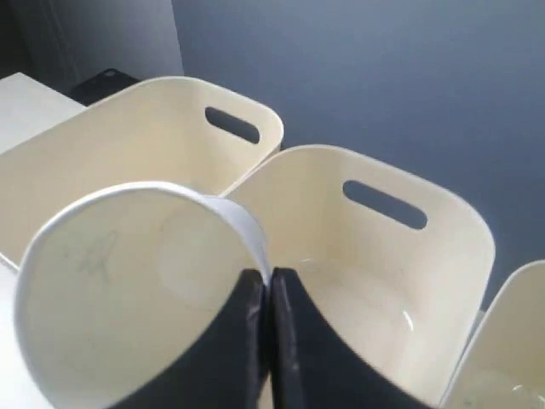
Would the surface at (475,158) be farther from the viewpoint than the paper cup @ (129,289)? Yes
